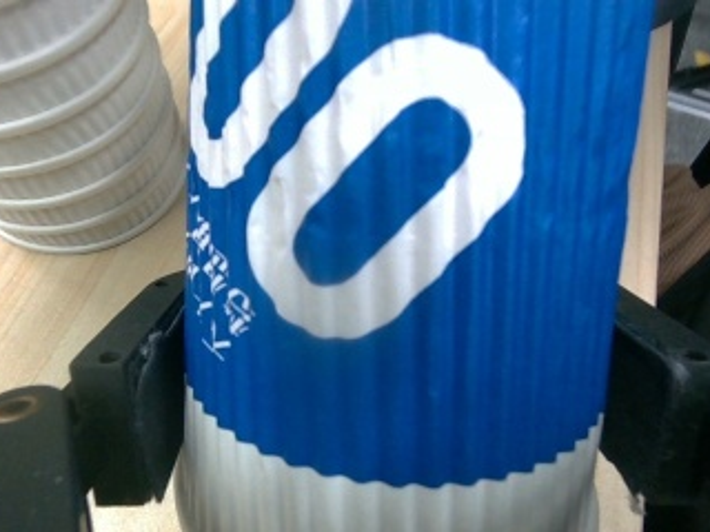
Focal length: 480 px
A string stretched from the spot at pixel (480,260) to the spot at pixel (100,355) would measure 5.2 cm.
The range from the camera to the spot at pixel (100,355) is 6.5 cm.
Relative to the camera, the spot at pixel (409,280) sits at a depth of 5.3 cm.
